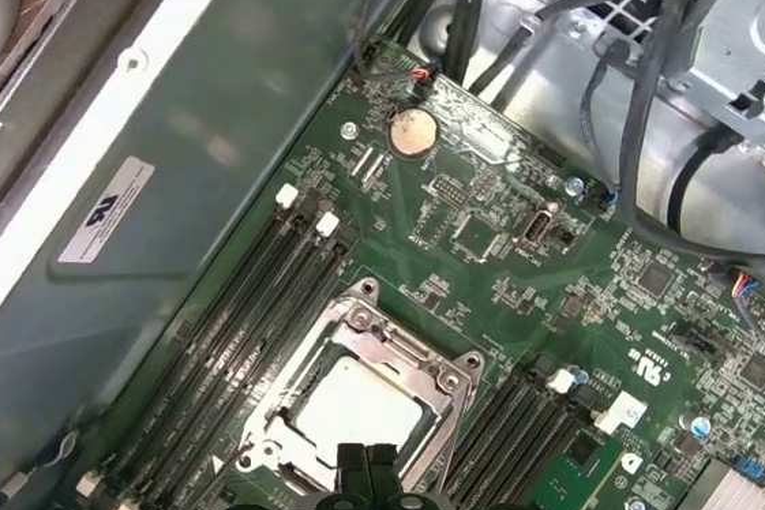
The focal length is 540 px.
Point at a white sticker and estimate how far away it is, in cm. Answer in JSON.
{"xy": [109, 209], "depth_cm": 13.1}
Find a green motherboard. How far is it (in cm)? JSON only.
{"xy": [497, 254], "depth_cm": 23.5}
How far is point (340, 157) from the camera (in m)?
0.239
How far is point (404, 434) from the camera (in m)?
0.228
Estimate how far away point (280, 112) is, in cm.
20.3
